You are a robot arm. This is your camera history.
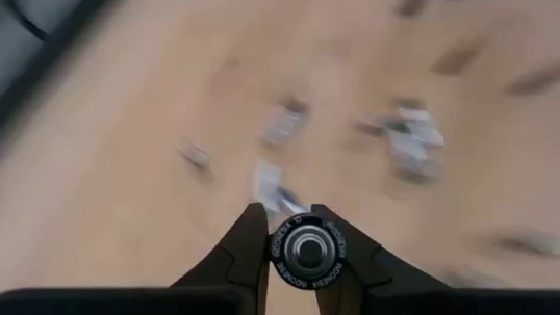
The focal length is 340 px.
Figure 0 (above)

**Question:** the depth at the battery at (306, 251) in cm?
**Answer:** The camera is 8.2 centimetres from the battery at (306, 251).

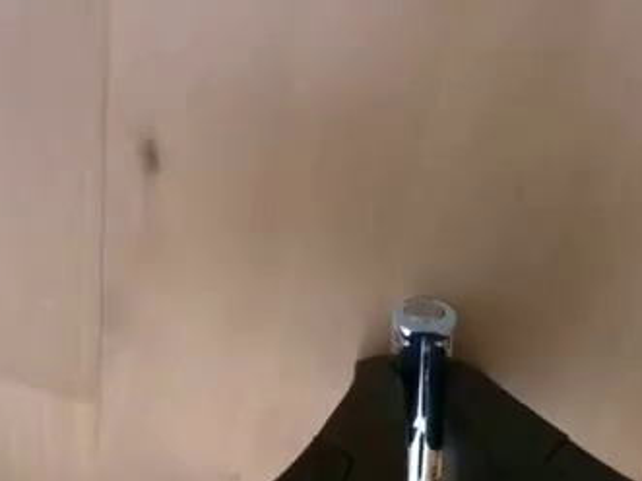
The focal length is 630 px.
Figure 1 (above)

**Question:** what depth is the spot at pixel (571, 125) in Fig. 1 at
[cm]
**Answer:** 7.8 centimetres, roughly.

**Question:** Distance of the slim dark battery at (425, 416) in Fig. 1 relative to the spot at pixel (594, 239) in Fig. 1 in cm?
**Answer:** About 3.6 centimetres apart.

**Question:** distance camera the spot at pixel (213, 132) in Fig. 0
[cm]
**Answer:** 25.6 centimetres, roughly.

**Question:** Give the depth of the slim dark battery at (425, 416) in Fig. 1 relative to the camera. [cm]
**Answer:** The camera is 9.4 centimetres from the slim dark battery at (425, 416) in Fig. 1.

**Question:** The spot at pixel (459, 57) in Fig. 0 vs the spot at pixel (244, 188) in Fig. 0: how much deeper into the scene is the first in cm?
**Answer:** It's 6.3 centimetres farther away.

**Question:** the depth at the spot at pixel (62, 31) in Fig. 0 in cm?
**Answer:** Somewhere near 26.7 centimetres.

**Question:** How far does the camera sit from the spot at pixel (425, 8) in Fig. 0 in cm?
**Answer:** Somewhere near 32.1 centimetres.

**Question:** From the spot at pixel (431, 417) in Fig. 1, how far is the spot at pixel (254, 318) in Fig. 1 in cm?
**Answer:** approx 3.1 centimetres

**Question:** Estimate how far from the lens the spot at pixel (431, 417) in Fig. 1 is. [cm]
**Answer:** Roughly 9.4 centimetres from the viewpoint.

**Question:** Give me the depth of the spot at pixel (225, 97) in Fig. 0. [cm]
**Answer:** The depth is 26.7 centimetres.

